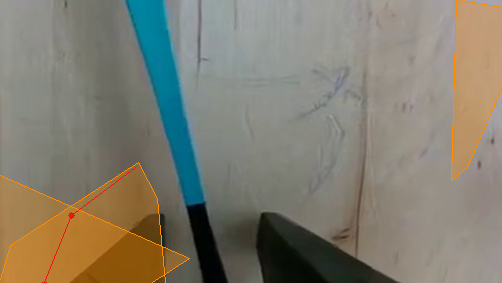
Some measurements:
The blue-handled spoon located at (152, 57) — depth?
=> Depth: 3.9 inches.
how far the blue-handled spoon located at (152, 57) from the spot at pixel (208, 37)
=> About 0.6 inches.
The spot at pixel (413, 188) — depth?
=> Roughly 4.7 inches.
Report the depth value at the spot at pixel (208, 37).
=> I'd estimate 4.3 inches.
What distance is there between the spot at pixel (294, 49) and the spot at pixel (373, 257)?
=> Looks like 2.2 inches.
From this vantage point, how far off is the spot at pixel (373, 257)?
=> The depth is 4.6 inches.
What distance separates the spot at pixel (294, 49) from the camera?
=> It's about 4.4 inches away.
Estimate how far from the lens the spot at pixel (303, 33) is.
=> Roughly 4.4 inches from the viewpoint.
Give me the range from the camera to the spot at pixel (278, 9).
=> Maybe 4.4 inches.
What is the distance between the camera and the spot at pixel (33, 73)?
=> The depth is 4.0 inches.
